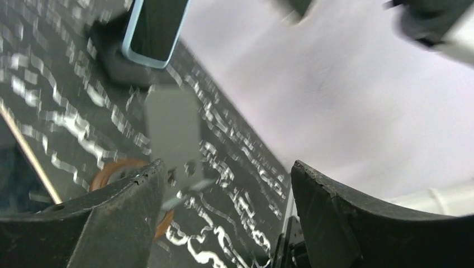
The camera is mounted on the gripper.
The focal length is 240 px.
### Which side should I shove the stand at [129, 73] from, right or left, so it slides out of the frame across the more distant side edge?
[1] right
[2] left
2

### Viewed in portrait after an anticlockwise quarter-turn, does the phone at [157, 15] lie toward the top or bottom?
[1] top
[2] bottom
2

